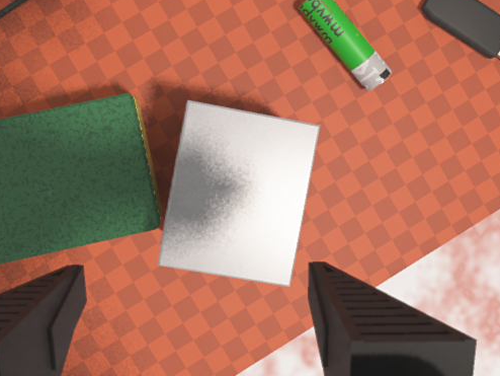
- Give the vertical distance between the gripper's pointing direction and the battery in the hand-mounted camera view.
- Around 3.4 cm up, I think.
- What's the left-right separation from the fingertips to the plug?
- Looks like 11.8 cm to the right.
- Determine the axial distance between the fingertips and the battery.
- 15.2 cm forward.
- Give the vertical distance between the gripper's pointing direction and the plug in the hand-mounted camera view.
- 4.0 cm up.
- Determine the lateral and vertical displacement of the end effector required to align it with the surface at column 135, row 287 in the gripper's frame.
- The move is 3.8 cm to the left and 7.6 cm down.
- How far must the end effector move forward until its tips are level with the block at column 238, row 194?
- 8.2 cm forward.
